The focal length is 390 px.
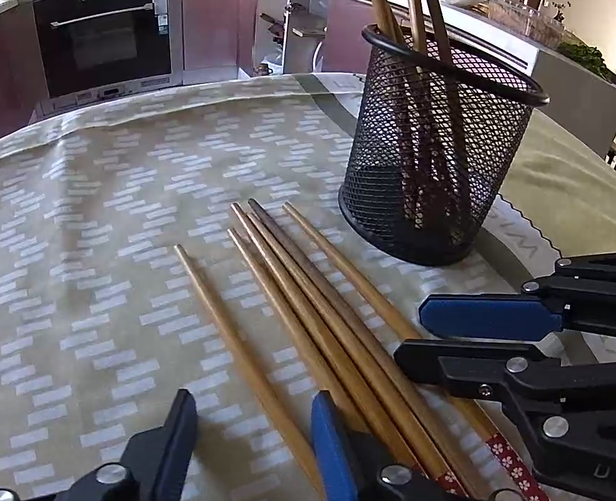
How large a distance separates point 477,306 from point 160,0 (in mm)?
2354

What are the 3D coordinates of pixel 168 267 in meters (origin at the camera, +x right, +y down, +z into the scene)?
(-0.062, 0.007, 0.165)

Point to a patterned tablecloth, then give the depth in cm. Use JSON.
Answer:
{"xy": [61, 274], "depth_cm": 15.2}

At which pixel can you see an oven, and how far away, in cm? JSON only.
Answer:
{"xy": [105, 43], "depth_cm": 180.3}

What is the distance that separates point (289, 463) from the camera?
0.370 ft

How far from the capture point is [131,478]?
0.07 metres

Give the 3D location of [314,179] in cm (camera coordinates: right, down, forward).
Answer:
(0.5, -4.3, 23.2)

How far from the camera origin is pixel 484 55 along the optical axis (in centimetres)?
18.3

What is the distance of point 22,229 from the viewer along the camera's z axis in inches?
6.59

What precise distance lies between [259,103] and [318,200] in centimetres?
11.8

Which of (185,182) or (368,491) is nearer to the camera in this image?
(368,491)

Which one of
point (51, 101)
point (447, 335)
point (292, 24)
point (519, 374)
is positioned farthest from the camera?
point (51, 101)

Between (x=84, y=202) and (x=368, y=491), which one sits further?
(x=84, y=202)

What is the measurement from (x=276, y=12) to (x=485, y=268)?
6.302 feet

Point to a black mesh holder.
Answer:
[431,148]

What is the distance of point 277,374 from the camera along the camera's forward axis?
13.7cm

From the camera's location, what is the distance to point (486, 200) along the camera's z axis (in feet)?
0.58

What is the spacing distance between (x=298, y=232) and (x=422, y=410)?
0.10m

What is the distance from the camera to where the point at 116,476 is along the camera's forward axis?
63mm

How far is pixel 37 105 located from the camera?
180.2 cm
